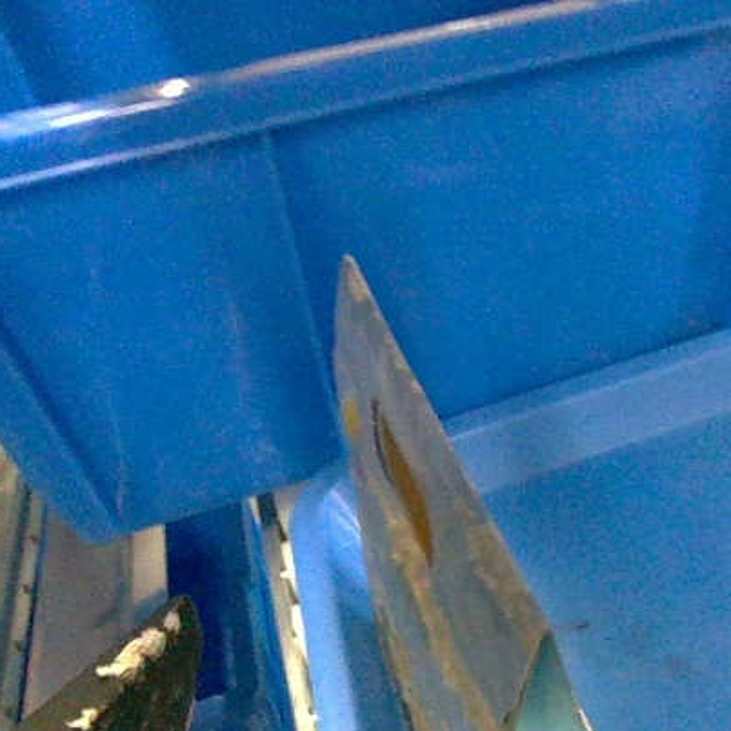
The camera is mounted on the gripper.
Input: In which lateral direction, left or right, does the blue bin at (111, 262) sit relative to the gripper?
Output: Left.
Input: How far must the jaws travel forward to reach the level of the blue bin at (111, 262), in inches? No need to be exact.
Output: Roughly 6 in.
